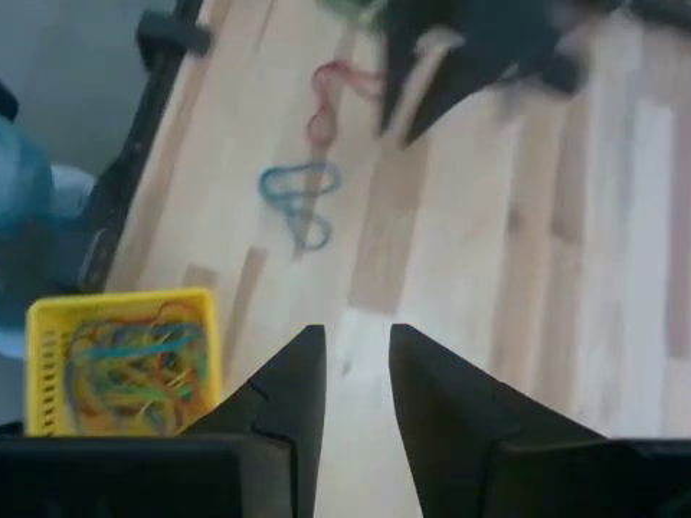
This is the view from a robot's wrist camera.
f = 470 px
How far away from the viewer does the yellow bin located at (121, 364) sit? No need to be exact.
About 12in.
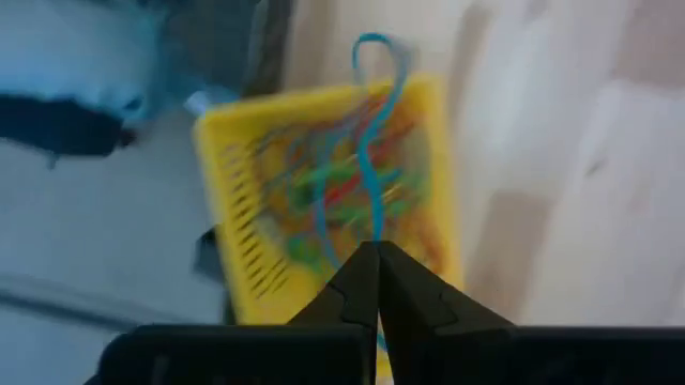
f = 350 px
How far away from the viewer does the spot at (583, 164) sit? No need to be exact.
About 8in.
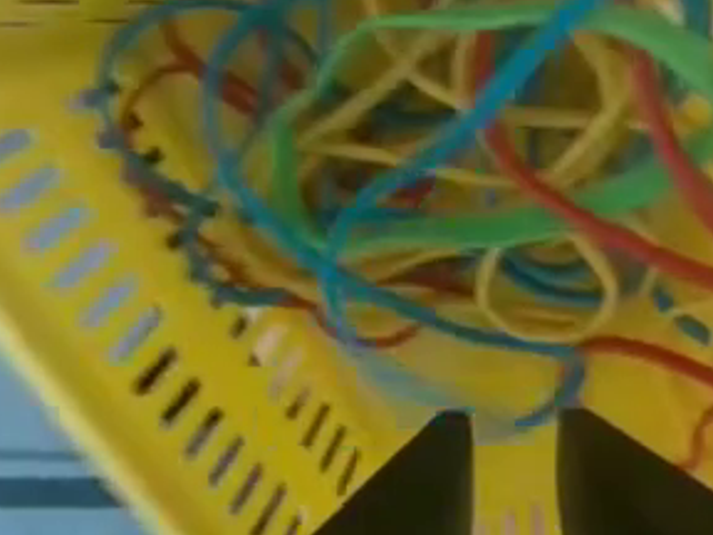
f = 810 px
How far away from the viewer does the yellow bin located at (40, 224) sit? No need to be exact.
About 5in.
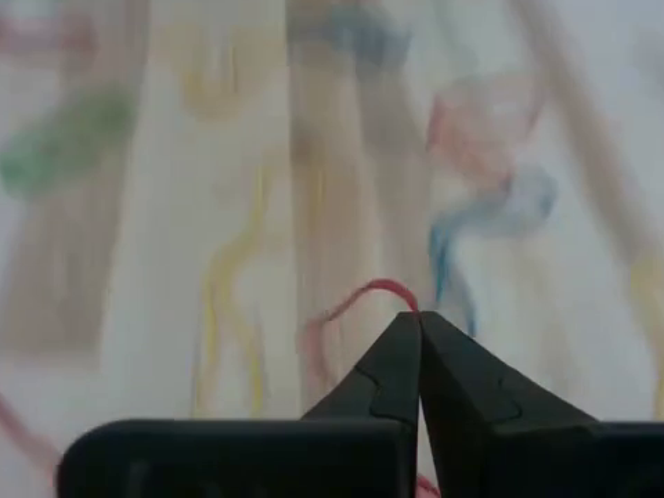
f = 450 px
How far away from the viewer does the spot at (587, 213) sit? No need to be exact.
About 10in.
